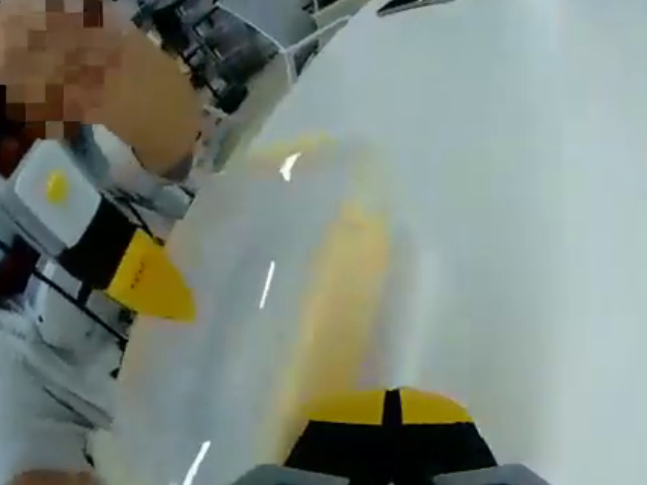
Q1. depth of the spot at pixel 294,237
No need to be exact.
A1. About 0.24 m.

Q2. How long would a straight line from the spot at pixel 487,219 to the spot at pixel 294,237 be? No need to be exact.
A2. About 0.14 m.

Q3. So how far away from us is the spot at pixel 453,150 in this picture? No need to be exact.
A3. About 0.20 m.

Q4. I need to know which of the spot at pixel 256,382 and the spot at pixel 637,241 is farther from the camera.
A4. The spot at pixel 256,382.

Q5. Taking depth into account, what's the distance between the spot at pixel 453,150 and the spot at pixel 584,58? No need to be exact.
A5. About 0.17 m.

